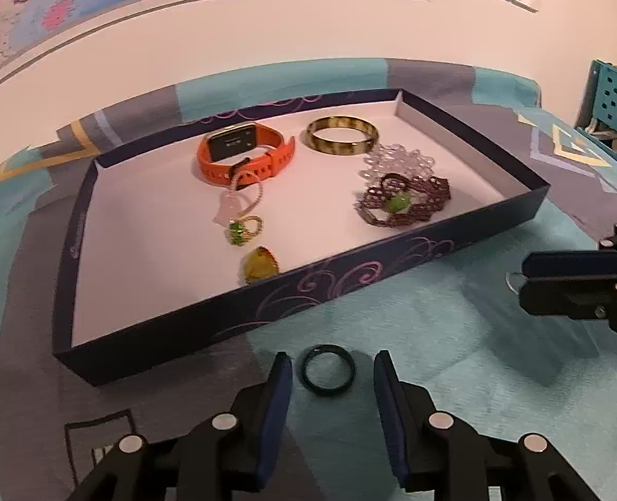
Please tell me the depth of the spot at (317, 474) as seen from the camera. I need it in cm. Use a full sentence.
The camera is separated from the spot at (317, 474) by 9 centimeters.

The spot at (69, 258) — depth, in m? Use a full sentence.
Seen from the camera, the spot at (69, 258) lies at a depth of 0.14 meters.

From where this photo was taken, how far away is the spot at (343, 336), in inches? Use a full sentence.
Relative to the camera, the spot at (343, 336) sits at a depth of 5 inches.

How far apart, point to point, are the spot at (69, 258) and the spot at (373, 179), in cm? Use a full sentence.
distance from the spot at (69, 258) to the spot at (373, 179) is roughly 20 centimeters

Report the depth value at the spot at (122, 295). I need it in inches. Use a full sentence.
In camera coordinates, the spot at (122, 295) has a depth of 6 inches.

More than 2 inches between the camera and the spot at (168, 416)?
yes

